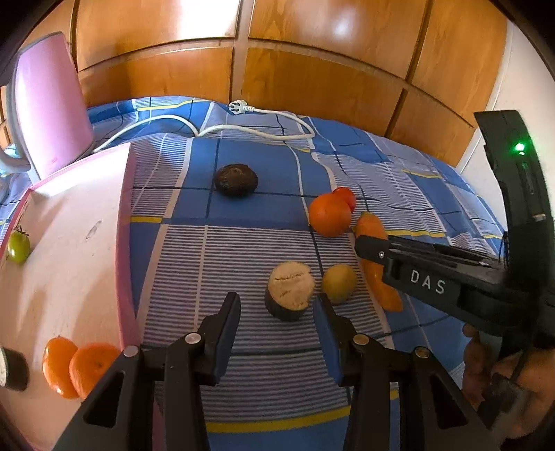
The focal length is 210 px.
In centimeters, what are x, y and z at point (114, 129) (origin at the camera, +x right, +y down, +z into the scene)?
(-31.9, -22.2, 28.8)

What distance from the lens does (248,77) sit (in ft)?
1.08

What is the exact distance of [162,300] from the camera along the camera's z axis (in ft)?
0.42

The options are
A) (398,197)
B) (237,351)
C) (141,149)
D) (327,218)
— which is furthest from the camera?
(398,197)

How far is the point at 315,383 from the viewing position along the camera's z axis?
10.9 cm

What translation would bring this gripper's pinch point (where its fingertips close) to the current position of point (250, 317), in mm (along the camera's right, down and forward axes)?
(-16, 15, 2)

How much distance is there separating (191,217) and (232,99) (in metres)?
0.33

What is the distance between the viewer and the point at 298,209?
210 millimetres

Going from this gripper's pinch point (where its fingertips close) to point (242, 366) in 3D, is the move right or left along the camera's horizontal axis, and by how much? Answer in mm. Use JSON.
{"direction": "left", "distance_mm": 19}

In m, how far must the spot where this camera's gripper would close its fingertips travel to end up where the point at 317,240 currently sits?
0.08

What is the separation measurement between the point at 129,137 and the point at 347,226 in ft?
1.17

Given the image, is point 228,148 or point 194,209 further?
point 228,148

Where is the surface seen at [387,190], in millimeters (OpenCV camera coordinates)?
(160, -73, 268)

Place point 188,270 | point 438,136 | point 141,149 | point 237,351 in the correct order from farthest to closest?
point 438,136, point 141,149, point 188,270, point 237,351

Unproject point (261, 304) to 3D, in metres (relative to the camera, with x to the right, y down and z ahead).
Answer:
(-0.010, 0.043, 0.140)

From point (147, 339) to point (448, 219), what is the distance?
0.41m

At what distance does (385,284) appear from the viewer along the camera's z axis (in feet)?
0.49

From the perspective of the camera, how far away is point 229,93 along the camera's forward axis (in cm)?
35.1

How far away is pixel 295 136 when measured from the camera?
28.7 cm

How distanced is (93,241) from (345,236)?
0.781 ft

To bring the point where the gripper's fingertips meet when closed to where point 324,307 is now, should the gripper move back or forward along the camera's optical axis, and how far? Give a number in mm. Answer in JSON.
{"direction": "back", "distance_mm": 28}

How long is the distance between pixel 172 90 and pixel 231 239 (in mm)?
378

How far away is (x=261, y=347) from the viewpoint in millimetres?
121

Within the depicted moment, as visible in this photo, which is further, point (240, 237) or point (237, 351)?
point (240, 237)

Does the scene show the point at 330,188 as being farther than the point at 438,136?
No

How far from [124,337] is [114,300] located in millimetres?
52

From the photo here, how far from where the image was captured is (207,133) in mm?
247
